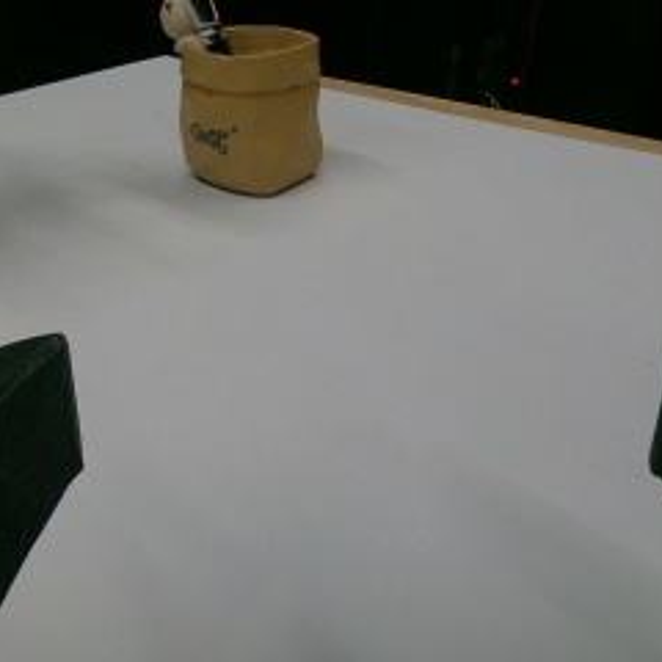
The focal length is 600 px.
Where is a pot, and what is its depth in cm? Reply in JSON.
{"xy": [255, 114], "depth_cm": 31.5}
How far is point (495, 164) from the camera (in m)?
0.377
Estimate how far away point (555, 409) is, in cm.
19.9
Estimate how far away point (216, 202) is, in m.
0.338
